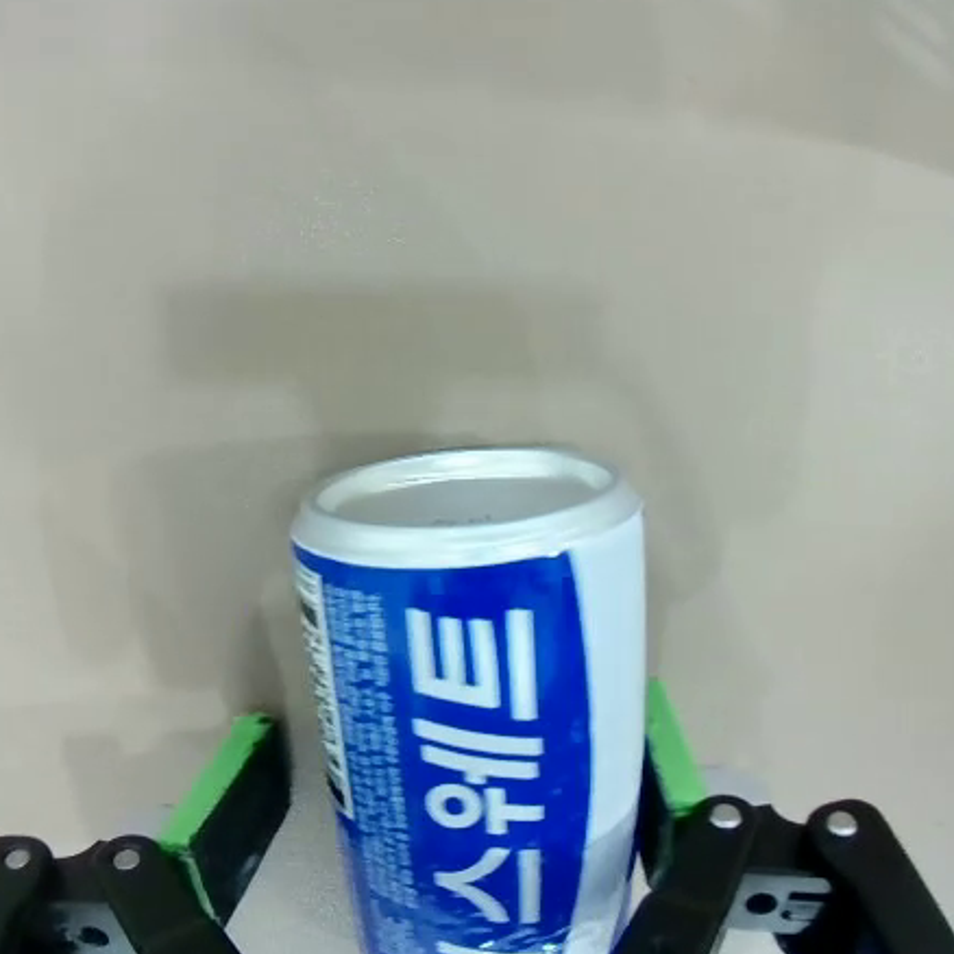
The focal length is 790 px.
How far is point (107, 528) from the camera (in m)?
0.14
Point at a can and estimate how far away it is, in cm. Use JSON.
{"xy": [471, 580], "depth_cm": 8.9}
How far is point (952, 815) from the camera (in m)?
0.14
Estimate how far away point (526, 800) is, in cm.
9.2
